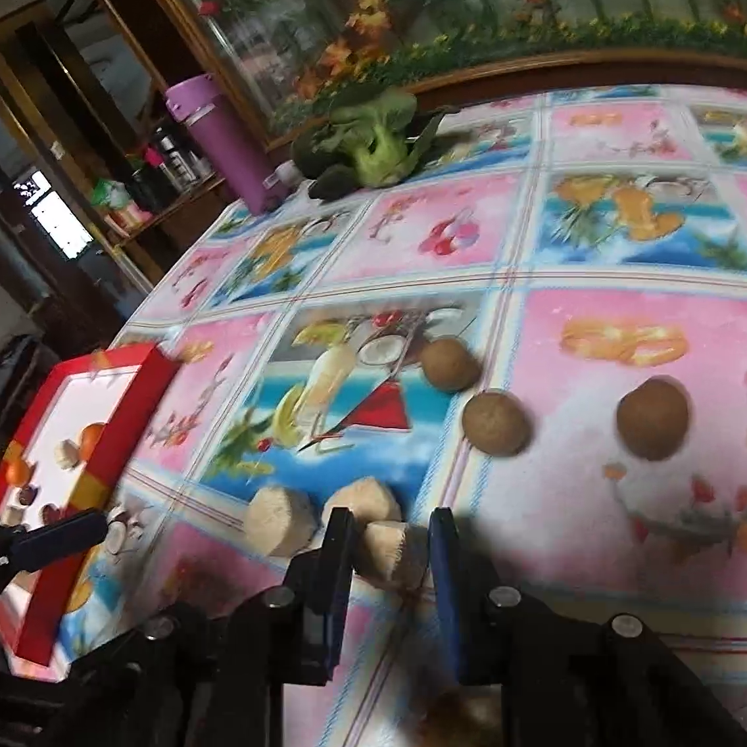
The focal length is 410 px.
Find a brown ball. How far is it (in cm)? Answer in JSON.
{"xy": [653, 417], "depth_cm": 9.9}
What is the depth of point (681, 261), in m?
0.146
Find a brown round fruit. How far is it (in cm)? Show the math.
Location: (448, 363)
Edges: (430, 341), (466, 388)
Size in pixels = sqrt((466 - 430)**2 + (388 - 341)**2) = 59 px
Real size ~ 2.2 cm
Distance = focal length * real size / size in pixels = 410 * 2.2 / 59 = 15.3 cm
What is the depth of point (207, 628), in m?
0.072
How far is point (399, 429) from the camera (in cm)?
15.8
